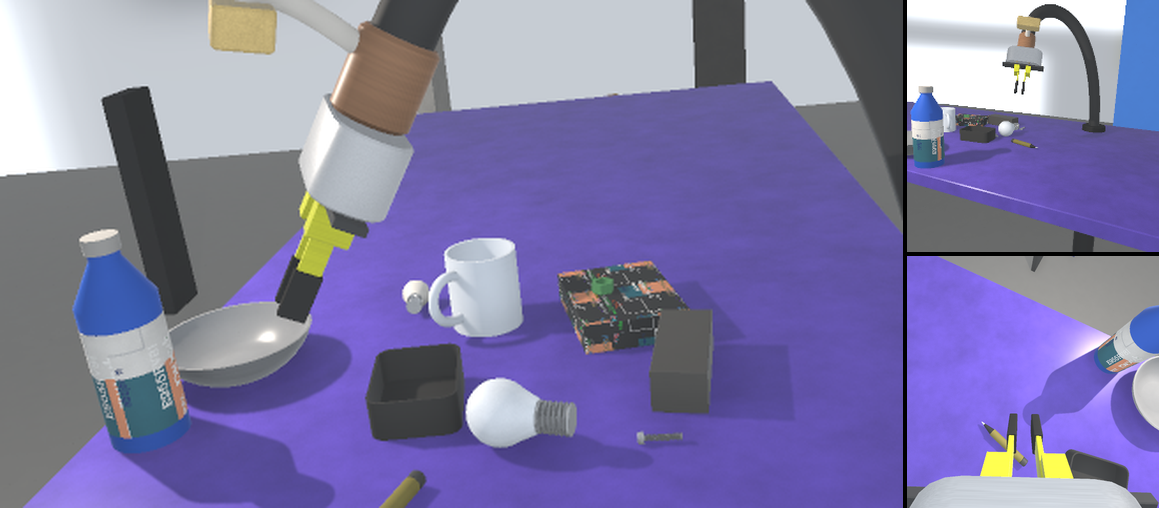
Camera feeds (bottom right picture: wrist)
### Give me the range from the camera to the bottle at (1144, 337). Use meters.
Approx. 0.253 meters

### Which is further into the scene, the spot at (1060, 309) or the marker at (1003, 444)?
The spot at (1060, 309)

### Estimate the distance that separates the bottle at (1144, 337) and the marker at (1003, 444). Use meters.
Approx. 0.268 meters

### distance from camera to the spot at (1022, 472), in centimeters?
Approx. 30.1 centimeters

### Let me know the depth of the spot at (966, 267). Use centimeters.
Approx. 125.8 centimeters

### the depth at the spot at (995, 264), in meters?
Approx. 1.305 meters

